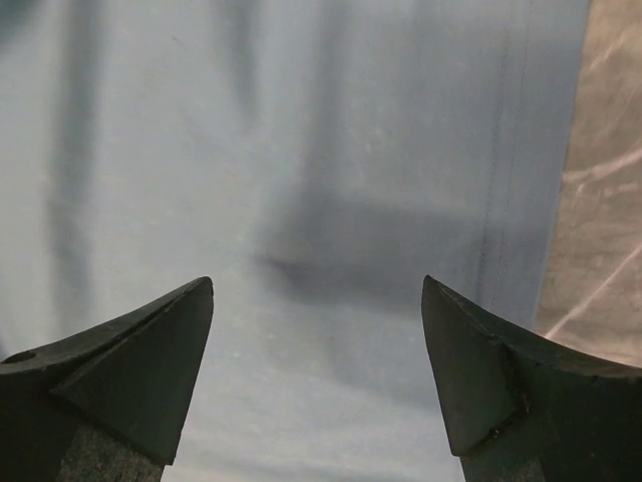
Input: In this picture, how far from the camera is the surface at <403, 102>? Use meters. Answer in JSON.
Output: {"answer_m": 0.14}
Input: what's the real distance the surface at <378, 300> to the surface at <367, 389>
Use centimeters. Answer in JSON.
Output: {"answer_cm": 5}
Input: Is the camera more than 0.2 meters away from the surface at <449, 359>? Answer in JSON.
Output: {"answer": false}
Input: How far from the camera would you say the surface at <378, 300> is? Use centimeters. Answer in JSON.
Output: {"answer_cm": 17}
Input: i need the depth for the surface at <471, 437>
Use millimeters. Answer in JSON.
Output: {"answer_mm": 94}
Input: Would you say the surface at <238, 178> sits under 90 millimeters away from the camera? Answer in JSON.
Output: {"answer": false}
